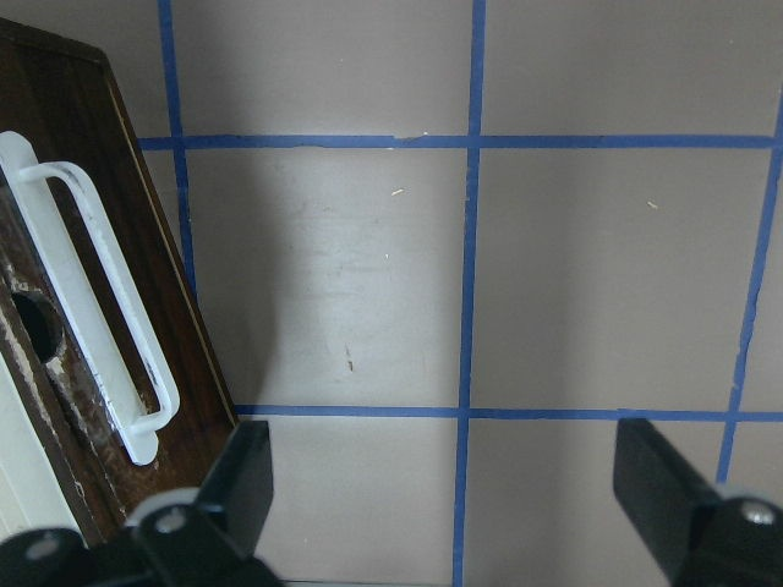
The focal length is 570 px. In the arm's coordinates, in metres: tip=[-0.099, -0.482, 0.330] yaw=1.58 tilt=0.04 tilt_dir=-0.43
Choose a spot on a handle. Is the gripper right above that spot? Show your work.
Handle: at (26, 174)
Going straight down, the gripper lands at: (430, 244)
Offset right in the picture ≈ -0.216 m
Offset up in the picture ≈ 0.069 m
Picture right, in the arm's axes = (cos(yaw), sin(yaw)) = (cos(1.58), sin(1.58)) = (-0.009, 1.000)
Picture up, in the arm's axes = (-sin(yaw), cos(yaw)) = (-1.000, -0.009)
Move = offset right × picture right + offset up × picture up = -0.216 × (-0.009, 1.000) + 0.069 × (-1.000, -0.009) = (-0.067, -0.217) m
New position = tip + move = (-0.099, -0.482) + (-0.067, -0.217) = (-0.166, -0.699) m
Distance to move = √((-0.067)² + (-0.217)²) = 0.227 m
Lined up (within 0.02 m)? 0.227 ≥ 0.02, so no
